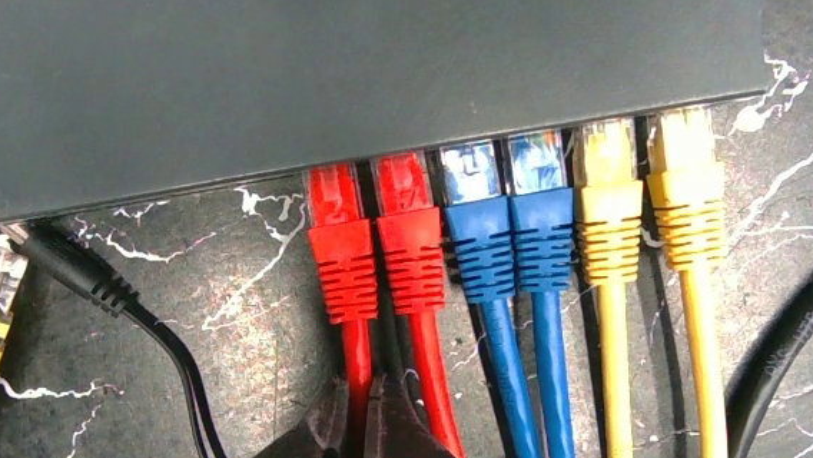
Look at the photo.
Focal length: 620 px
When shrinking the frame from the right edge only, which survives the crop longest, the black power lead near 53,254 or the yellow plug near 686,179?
the black power lead

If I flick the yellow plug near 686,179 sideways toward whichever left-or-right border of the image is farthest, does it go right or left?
left

